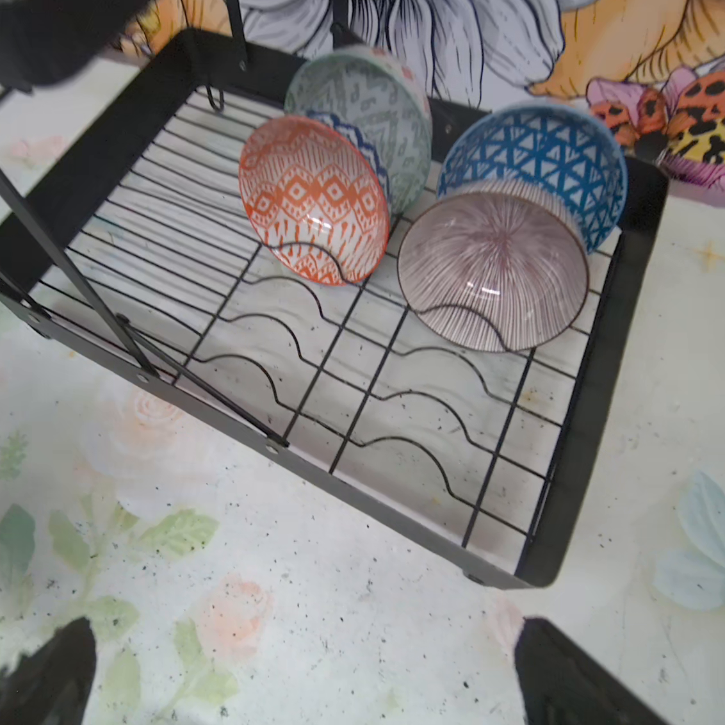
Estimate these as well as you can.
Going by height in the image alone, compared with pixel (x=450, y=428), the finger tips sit lower.
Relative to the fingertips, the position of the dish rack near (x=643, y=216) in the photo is higher.
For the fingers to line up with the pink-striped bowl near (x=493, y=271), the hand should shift 13.9cm to the right.
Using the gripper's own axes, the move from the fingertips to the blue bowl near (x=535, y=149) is 16.8cm to the right, 9.8cm up and 28.7cm forward.
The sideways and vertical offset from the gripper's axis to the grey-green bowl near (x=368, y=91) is 5.2cm to the right and 13.6cm up.
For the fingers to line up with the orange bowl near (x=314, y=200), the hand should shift 1.0cm to the right.
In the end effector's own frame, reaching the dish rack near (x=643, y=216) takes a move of 24.1cm to the right, 5.8cm up and 25.9cm forward.
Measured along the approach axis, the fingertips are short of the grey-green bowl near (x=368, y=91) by 33.2cm.
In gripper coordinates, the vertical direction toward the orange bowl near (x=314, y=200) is up.
